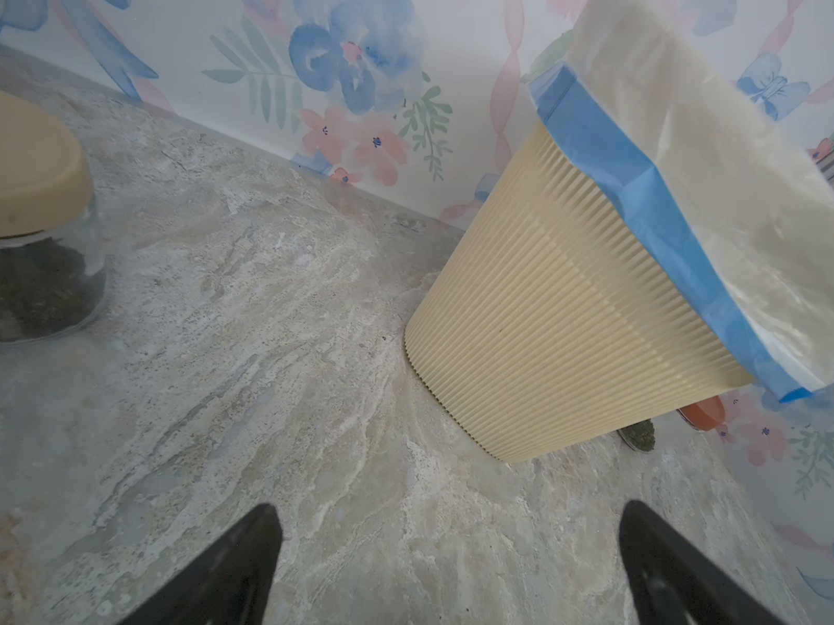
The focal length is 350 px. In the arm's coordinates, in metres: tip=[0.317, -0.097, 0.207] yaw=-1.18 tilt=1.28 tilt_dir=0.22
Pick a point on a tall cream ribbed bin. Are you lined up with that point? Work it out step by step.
Tall cream ribbed bin: at (559, 344)
Where the gripper would land if lowered vertically: (292, 605)
Offset right in the picture ≈ 0.114 m
Offset up in the picture ≈ 0.133 m
Picture right, in the arm's axes = (cos(yaw), sin(yaw)) = (cos(-1.18), sin(-1.18)) = (0.381, -0.925)
Picture up, in the arm's axes = (-sin(yaw), cos(yaw)) = (0.925, 0.381)
Move = offset right * picture right + offset up * picture up = 0.114 * (0.381, -0.925) + 0.133 * (0.925, 0.381) = (0.166, -0.055) m
Goal = tip + move = (0.317, -0.097) + (0.166, -0.055) = (0.483, -0.152) m
Length of the move = sqrt(0.166^2 + (-0.055)^2) = 0.175 m
Lined up (within 0.02 m)? 0.175 >= 0.02, so no
